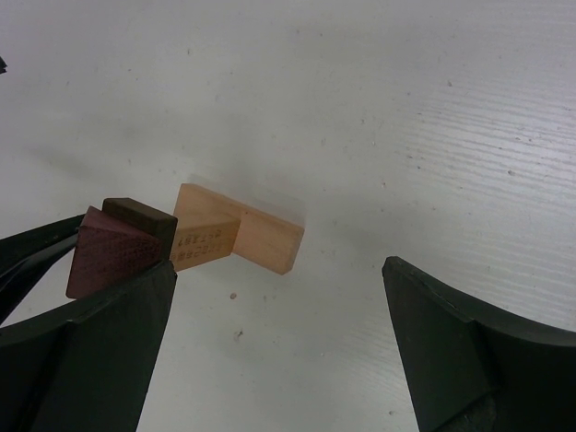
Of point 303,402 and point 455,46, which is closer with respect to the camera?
point 455,46

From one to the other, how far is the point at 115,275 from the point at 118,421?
0.06 meters

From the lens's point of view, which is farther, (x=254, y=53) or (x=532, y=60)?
(x=254, y=53)

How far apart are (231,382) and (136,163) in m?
0.18

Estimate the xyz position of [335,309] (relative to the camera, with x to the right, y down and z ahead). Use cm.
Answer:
(2.9, 5.8, 22.6)

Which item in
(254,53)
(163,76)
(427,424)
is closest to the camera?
(427,424)

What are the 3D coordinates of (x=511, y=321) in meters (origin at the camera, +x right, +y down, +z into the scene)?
(0.049, 0.023, 0.079)

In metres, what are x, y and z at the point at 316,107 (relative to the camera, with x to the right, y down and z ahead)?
(0.017, -0.066, 0.222)

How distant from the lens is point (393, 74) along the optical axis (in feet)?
0.67

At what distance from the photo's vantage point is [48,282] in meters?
0.33

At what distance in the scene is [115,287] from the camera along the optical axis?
4.35 inches

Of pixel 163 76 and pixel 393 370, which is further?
pixel 163 76

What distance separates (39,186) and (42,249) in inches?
8.57

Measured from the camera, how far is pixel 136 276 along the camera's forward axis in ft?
0.40

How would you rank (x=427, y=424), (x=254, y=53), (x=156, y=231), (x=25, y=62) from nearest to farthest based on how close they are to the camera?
(x=427, y=424)
(x=156, y=231)
(x=254, y=53)
(x=25, y=62)

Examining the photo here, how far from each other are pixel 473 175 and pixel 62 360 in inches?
7.64

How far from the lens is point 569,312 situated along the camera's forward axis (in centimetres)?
17.9

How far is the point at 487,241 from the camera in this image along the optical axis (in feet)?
0.63

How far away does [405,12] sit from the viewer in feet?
0.66

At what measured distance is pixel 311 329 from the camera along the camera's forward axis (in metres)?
0.23

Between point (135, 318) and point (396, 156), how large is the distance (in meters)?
0.16

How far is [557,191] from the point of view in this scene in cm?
17.8
